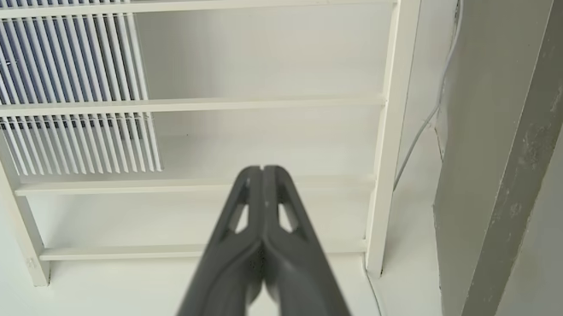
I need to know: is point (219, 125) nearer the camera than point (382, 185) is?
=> Nope.
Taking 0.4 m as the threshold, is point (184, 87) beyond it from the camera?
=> Yep.
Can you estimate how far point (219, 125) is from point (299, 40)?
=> approx 0.299 m
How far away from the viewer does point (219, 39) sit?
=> Close to 1.004 m.
